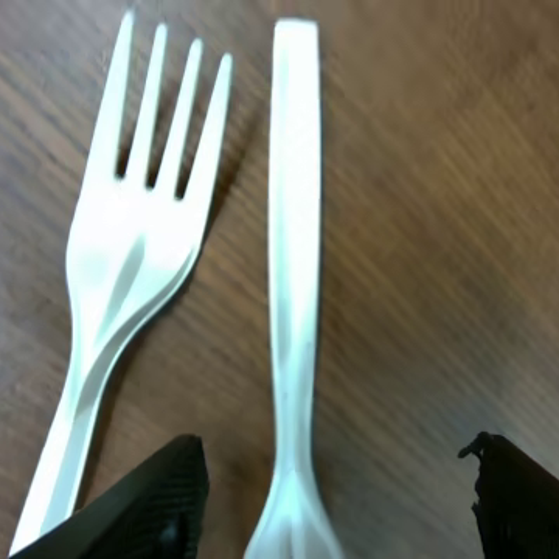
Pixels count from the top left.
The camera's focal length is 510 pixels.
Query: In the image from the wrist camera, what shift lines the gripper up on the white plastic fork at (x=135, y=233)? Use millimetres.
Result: Correction is 45 mm to the left and 33 mm up.
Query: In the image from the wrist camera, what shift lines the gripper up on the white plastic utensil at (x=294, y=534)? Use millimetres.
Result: Correction is 12 mm to the left and 42 mm down.
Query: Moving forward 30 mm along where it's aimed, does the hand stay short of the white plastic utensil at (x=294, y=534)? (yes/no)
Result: no
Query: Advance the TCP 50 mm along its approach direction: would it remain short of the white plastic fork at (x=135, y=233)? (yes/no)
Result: no
